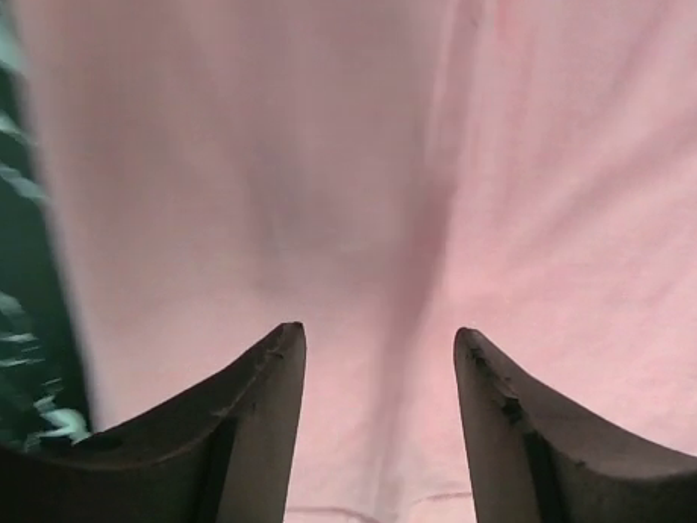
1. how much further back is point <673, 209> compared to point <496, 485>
approximately 68 mm
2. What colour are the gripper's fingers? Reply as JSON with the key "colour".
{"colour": "black"}
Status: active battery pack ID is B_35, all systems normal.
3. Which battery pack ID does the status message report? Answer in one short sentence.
The active battery pack ID is B_35.
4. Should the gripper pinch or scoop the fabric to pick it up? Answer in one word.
Pinch
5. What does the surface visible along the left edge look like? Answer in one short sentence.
It is a dark green surface with pale, whitish-green markings.
